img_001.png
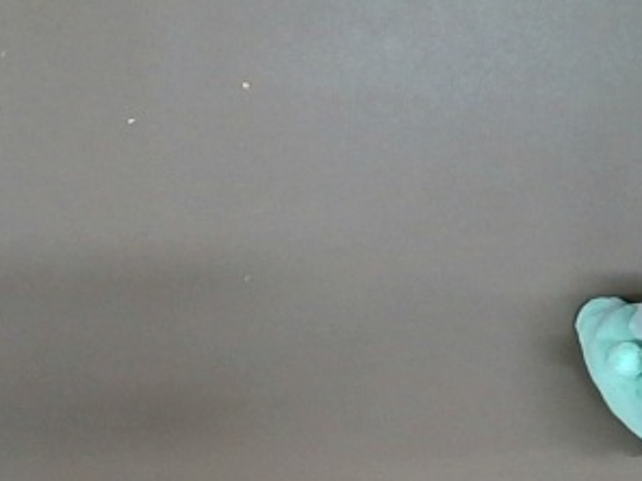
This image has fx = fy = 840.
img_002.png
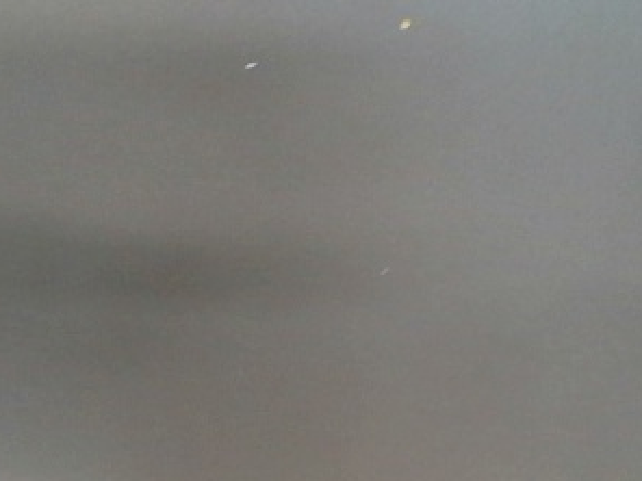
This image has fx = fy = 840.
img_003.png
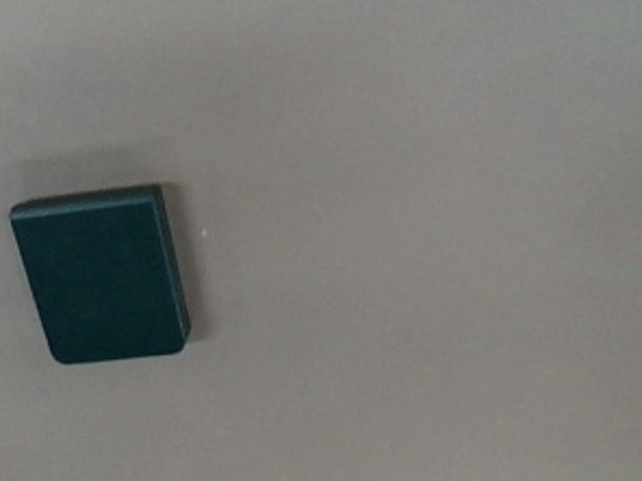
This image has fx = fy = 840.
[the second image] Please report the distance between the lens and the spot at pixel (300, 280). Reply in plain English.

The spot at pixel (300, 280) sits 19.6 in from the camera.

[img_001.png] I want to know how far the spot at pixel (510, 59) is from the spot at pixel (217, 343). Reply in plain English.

Between the spot at pixel (510, 59) and the spot at pixel (217, 343), the distance is 11.2 in.

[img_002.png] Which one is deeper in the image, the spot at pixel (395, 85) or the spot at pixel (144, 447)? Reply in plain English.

Between the spot at pixel (395, 85) and the spot at pixel (144, 447), the one that lies farther from the camera is the spot at pixel (144, 447).

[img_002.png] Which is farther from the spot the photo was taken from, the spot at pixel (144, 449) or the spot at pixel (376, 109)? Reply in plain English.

Of the spot at pixel (144, 449) and the spot at pixel (376, 109), the more distant from the viewpoint is the spot at pixel (144, 449).

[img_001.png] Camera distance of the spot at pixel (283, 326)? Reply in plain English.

The camera is separated from the spot at pixel (283, 326) by 24.3 in.

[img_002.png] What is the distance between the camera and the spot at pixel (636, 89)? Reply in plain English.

The depth of the spot at pixel (636, 89) is 17.9 in.

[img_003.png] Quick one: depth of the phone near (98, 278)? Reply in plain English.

From where the picture was taken, the phone near (98, 278) is about 15.6 in away.

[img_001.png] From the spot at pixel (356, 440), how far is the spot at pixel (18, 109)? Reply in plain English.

The straight-line distance between the spot at pixel (356, 440) and the spot at pixel (18, 109) is 13.5 in.

